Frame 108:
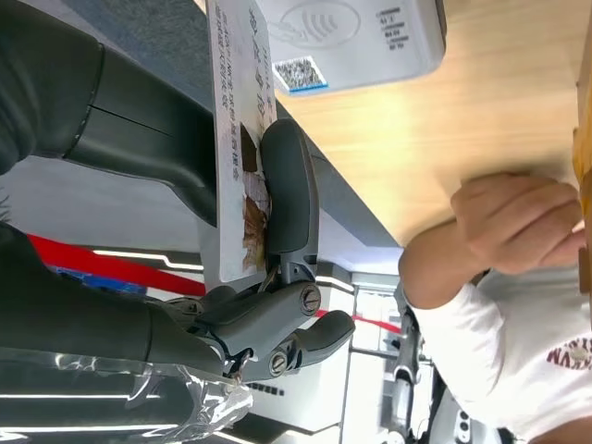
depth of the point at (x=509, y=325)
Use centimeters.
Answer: 78.1 centimetres
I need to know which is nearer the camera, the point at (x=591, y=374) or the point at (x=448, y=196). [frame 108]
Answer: the point at (x=448, y=196)
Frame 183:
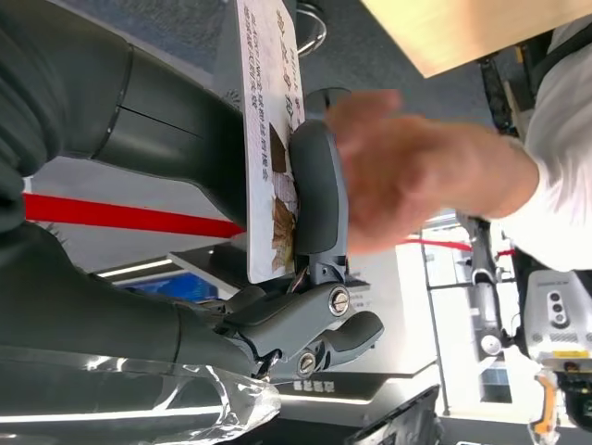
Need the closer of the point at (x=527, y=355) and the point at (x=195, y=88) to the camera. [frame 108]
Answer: the point at (x=527, y=355)
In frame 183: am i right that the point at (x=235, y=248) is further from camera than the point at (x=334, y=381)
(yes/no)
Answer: no
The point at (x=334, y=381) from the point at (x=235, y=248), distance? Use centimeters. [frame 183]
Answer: 521.9 centimetres
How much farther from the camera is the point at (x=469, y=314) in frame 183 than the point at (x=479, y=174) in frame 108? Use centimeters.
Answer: 567.9 centimetres
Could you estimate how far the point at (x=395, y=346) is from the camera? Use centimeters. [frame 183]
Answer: 548.9 centimetres
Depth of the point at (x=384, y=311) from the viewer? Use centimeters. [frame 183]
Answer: 565.3 centimetres
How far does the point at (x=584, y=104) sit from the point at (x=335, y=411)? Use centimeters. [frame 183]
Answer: 569.1 centimetres
